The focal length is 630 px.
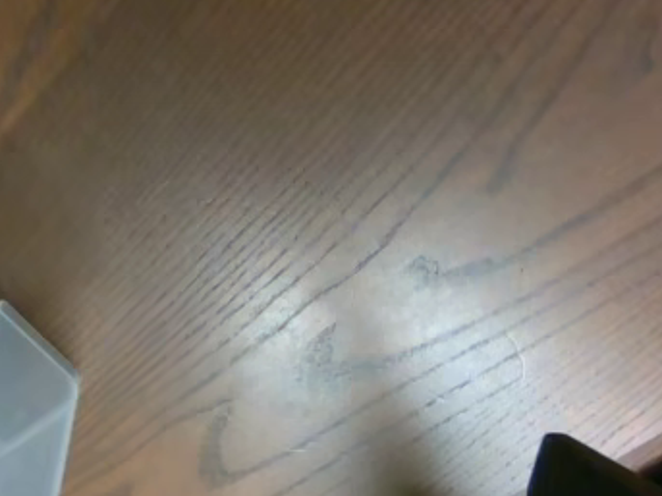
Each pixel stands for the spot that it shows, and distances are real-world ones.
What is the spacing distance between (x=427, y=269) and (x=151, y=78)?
0.16 metres

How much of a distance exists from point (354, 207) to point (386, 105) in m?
0.05

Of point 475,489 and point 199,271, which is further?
point 475,489

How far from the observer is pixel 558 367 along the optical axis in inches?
13.98

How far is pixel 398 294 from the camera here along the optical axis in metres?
0.32

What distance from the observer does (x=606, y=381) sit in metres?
0.36

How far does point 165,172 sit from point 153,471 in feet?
0.61

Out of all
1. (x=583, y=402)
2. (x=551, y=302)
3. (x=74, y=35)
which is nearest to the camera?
(x=74, y=35)

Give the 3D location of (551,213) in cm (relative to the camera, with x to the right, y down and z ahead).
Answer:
(10.1, -1.6, 31.5)

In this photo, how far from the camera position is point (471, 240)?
31.6 cm

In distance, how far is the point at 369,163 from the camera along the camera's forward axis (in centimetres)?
29.3

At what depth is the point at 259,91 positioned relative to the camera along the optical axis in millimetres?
272

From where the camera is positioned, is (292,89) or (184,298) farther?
(184,298)

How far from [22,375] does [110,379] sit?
4.8cm

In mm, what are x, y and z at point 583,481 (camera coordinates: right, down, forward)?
(33, 31, 88)

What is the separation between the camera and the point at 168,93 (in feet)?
0.88

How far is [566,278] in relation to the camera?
0.33 metres

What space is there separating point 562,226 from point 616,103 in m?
0.06

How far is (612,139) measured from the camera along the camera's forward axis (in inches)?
11.92

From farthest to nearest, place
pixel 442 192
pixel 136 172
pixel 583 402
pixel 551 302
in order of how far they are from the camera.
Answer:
pixel 583 402 → pixel 551 302 → pixel 442 192 → pixel 136 172

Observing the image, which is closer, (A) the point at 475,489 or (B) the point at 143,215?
(B) the point at 143,215

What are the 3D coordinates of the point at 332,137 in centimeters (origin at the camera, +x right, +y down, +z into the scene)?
(0.0, -4.9, 28.5)

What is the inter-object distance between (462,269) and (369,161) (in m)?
0.07
